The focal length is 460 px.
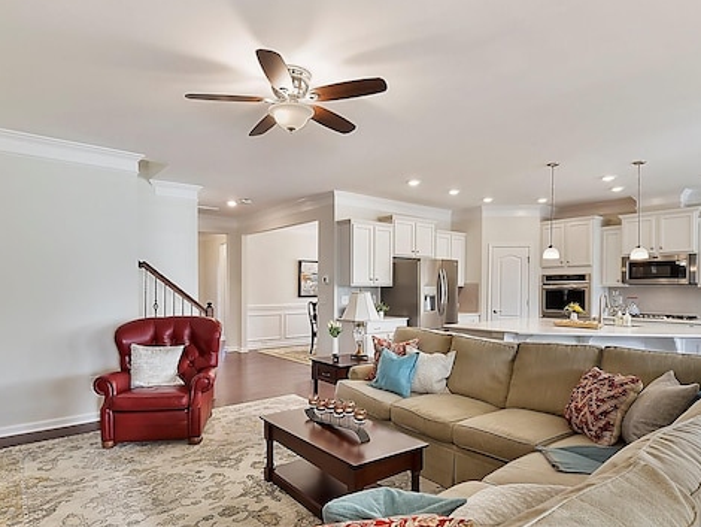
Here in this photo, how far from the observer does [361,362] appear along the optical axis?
4680 mm

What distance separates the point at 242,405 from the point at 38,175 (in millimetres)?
2974

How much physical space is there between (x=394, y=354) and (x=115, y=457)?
2308mm

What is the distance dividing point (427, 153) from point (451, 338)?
194 centimetres

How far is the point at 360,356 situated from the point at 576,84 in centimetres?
309

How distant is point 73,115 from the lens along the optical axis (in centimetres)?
363

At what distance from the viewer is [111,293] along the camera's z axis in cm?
456

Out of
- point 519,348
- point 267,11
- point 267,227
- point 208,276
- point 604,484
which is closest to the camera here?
point 604,484

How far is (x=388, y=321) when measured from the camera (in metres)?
6.51

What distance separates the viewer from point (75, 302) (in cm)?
435

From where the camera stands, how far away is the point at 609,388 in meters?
2.58

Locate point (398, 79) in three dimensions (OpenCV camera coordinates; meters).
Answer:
(0.31, -1.18, 3.08)

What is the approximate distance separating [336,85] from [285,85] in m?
0.36

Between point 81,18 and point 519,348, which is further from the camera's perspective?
point 519,348

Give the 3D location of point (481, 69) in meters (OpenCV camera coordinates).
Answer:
(0.80, -1.18, 2.93)

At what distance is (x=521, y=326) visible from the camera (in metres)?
5.16

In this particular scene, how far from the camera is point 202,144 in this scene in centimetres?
440

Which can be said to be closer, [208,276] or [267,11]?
[267,11]

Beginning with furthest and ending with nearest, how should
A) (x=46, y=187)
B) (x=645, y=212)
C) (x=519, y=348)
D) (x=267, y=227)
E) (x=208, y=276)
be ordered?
(x=208, y=276) → (x=267, y=227) → (x=645, y=212) → (x=46, y=187) → (x=519, y=348)

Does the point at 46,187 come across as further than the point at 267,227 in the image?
No

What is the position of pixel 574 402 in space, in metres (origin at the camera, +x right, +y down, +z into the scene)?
(1.32, 0.83, 2.71)

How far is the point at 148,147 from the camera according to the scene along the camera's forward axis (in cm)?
445

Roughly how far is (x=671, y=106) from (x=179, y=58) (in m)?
3.46
